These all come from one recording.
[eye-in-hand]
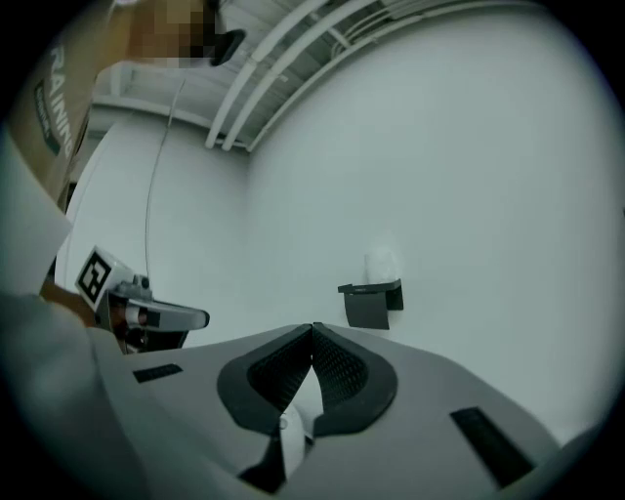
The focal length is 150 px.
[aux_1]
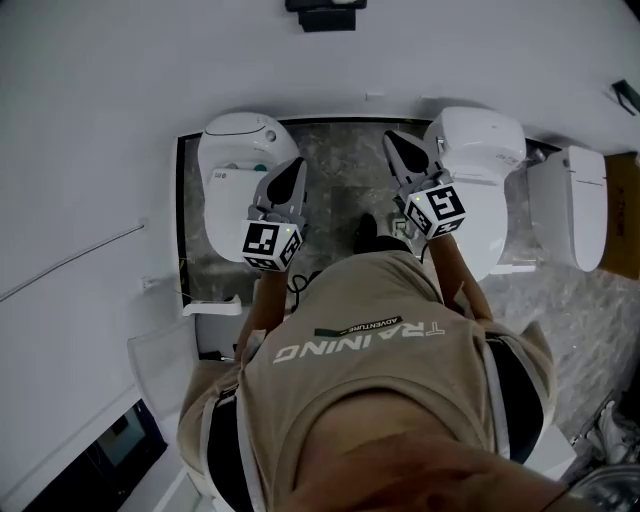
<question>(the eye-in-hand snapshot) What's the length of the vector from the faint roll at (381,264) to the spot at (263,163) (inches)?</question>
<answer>Around 50.1 inches.</answer>
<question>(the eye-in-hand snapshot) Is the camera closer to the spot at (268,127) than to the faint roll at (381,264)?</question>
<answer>Nope</answer>
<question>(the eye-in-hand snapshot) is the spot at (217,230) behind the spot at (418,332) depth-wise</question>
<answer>Yep</answer>
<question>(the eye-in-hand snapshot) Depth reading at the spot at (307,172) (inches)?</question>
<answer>29.4 inches.</answer>
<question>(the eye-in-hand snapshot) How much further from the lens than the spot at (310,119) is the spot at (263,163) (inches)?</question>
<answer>14.7 inches, approximately.</answer>
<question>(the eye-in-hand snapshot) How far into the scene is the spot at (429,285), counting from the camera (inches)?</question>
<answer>Depth: 13.8 inches.</answer>
